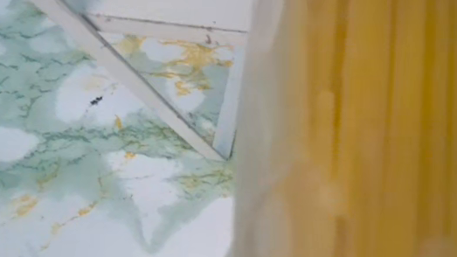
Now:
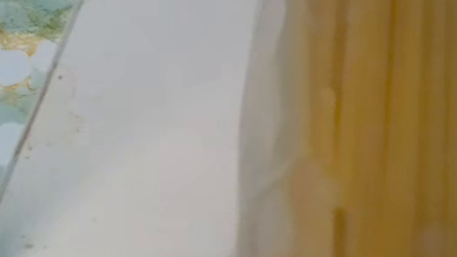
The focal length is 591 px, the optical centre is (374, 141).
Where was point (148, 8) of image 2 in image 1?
out of view
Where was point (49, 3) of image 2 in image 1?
out of view
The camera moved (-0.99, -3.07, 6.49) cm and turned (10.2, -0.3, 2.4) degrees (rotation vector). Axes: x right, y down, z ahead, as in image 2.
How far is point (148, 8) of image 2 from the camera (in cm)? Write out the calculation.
Same point in image 1: out of view, so can't triangulate
Estimated depth ≈ 17.4 cm
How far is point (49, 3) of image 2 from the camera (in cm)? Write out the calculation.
Same point in image 1: out of view, so can't triangulate
Estimated depth ≈ 40.2 cm
